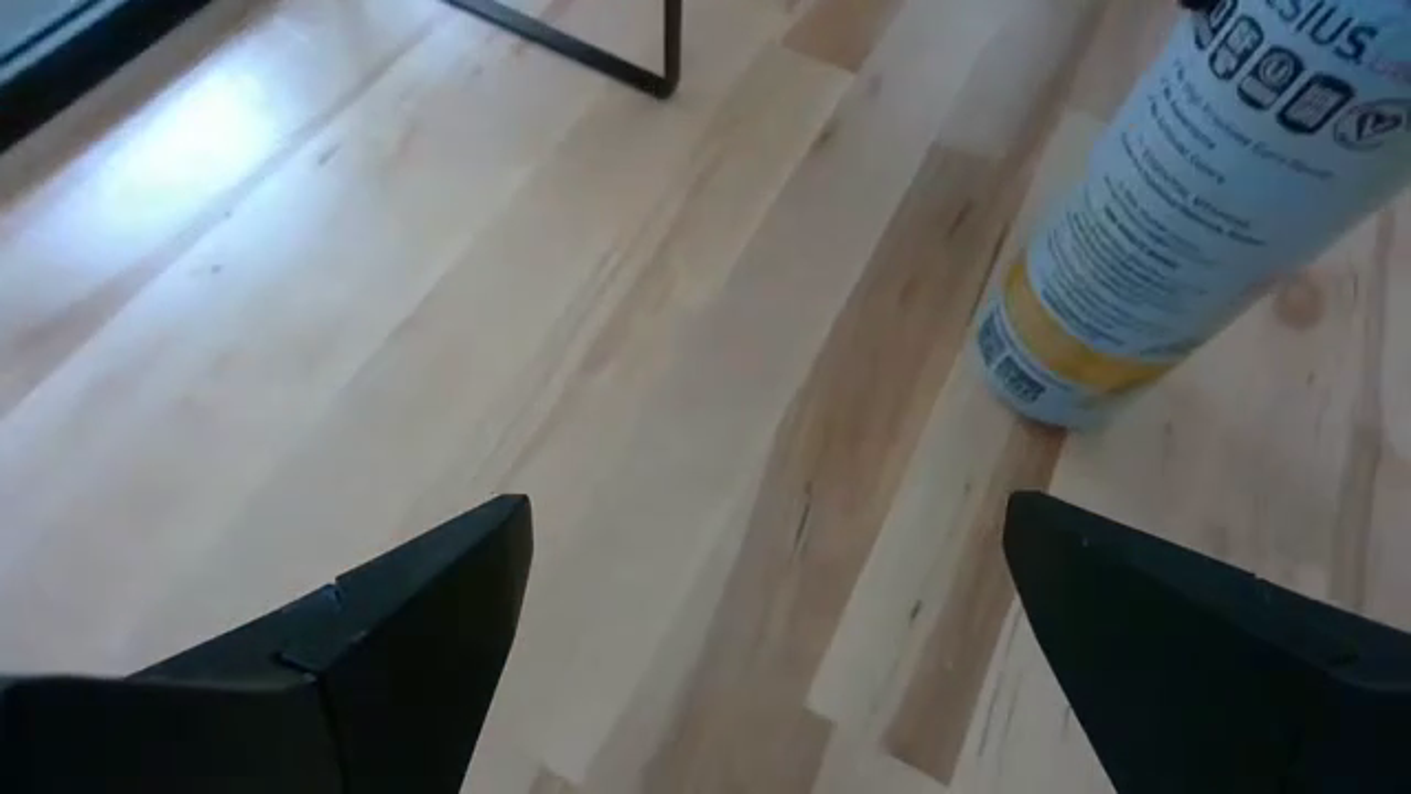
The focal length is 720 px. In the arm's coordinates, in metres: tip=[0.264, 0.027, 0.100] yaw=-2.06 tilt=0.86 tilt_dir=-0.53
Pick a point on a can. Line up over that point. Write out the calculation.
Can: at (1251, 155)
Going straight down, the gripper lands at: (729, 658)
Offset right in the image ≈ 0.099 m
Offset up in the image ≈ 0.075 m
Image right, in the arm's axes = (cos(yaw), sin(yaw)) = (cos(-2.06), sin(-2.06)) = (-0.470, -0.883)
Image up, in the arm's axes = (-sin(yaw), cos(yaw)) = (0.883, -0.470)
Move = offset right × image right + offset up × image up = 0.099 × (-0.470, -0.883) + 0.075 × (0.883, -0.470) = (0.020, -0.123) m
New position = tip + move = (0.264, 0.027) + (0.020, -0.123) = (0.284, -0.096) m
Distance to move = √(0.020² + (-0.123)²) = 0.125 m
Lined up already (within 0.02 m)? 0.125 ≥ 0.02, so no
